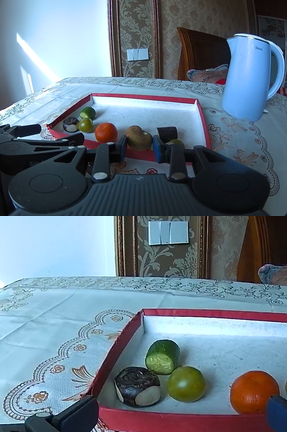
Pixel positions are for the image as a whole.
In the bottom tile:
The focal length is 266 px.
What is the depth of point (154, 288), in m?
0.579
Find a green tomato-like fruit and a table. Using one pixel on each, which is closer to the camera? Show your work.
Green tomato-like fruit: pixel (185, 383), depth: about 22.9 cm
Table: pixel (26, 318), depth: about 41.3 cm
Compare the depths: 22.9 < 41.3
Closer to the camera: green tomato-like fruit
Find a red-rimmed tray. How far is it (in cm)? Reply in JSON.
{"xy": [185, 422], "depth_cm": 18.9}
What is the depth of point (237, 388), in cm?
21.6
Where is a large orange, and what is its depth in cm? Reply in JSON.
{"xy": [254, 391], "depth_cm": 20.9}
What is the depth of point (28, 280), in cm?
68.5
